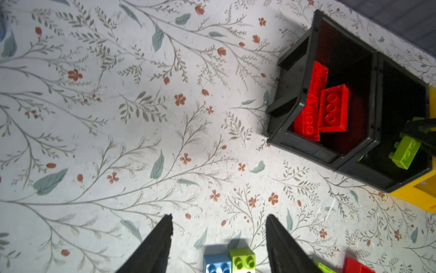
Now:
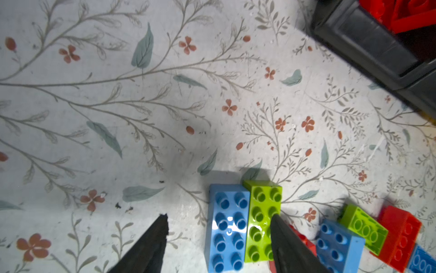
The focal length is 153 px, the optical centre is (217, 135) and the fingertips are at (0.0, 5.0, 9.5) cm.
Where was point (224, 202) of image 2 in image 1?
[213, 272]
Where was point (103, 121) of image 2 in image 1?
[130, 218]
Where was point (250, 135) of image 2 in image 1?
[231, 213]
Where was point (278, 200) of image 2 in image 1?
[252, 266]
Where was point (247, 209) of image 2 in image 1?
out of view
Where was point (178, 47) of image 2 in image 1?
[180, 161]
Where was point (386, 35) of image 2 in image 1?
[312, 145]
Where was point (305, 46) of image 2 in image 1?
[265, 144]
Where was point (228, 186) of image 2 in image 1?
[217, 257]
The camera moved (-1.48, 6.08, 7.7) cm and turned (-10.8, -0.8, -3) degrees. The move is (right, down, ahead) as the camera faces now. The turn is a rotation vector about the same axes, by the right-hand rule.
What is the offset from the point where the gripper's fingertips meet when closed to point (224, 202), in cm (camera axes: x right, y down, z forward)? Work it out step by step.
In image 1: (213, 272)
Lens distortion: small, but non-square pixels can throw off triangulation
Estimated depth ~ 12.4 cm
Right of the camera ~ 0.6 cm
Down from the camera ~ 5.0 cm
From the fingertips = (right, down, depth) - fingertips = (0.6, 5.0, 12.4) - (0.0, 5.0, 9.5) = (0.6, 0.0, 2.9) cm
Would the fingertips close on that exact spot? no
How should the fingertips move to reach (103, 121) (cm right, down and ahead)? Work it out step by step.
In image 1: (130, 218)
Lens distortion: small, but non-square pixels can throw off triangulation
Estimated depth ~ 11.9 cm
Right of the camera = (x - centre x) * depth / focal length = (103 - 217) * 11.9 / 153 = -8.9 cm
Down from the camera = (y - centre y) * depth / focal length = (121 - 135) * 11.9 / 153 = -1.1 cm
From the fingertips = (right, down, depth) - fingertips = (-8.9, -1.1, 11.9) - (0.0, 5.0, 9.5) = (-8.9, -6.1, 2.4) cm
Would the fingertips close on that exact spot? no
